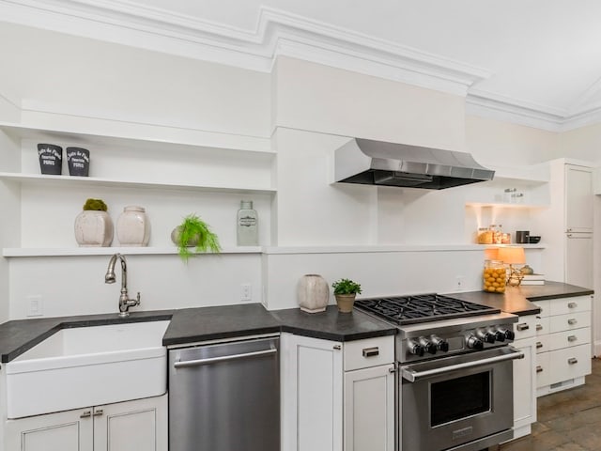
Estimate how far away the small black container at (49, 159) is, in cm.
188.6
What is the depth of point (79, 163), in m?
1.931
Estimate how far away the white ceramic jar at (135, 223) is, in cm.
205.9
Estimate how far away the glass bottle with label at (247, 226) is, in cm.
233.4
